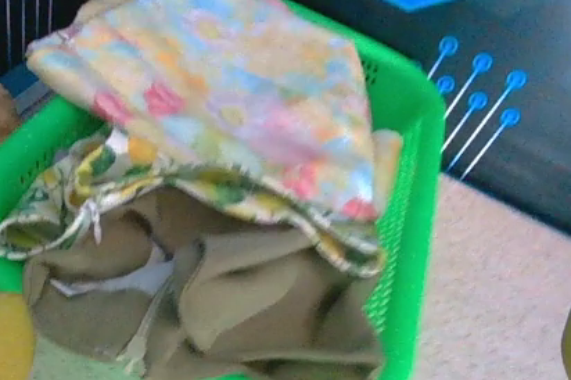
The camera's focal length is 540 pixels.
Would choosing the olive skirt @ x=247, y=294 be an error if the request was for whichever of the olive skirt @ x=247, y=294 and the floral skirt @ x=81, y=190 is further right in the image?

no

From the camera's view, which way should the floral skirt @ x=81, y=190 not be slid if it is meant to get closer to the olive skirt @ x=247, y=294 sideways: right or left?

left

Which of the pastel patchwork skirt @ x=233, y=93 or the floral skirt @ x=81, y=190 would a wiper moving upward from the image's bottom border reach sooner?

the floral skirt

After mirroring the image left-to-right, which would appear higher, the floral skirt @ x=81, y=190 or the pastel patchwork skirt @ x=233, y=93?

the pastel patchwork skirt

